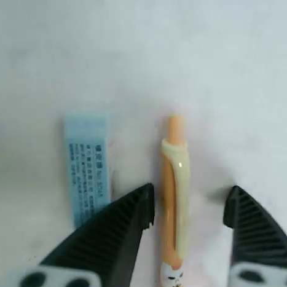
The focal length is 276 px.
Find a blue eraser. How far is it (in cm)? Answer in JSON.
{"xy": [86, 175], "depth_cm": 12.5}
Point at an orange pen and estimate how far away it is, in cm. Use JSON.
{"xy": [172, 202], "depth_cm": 13.5}
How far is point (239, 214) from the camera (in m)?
0.107
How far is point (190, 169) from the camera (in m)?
0.135
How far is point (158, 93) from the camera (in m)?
0.124
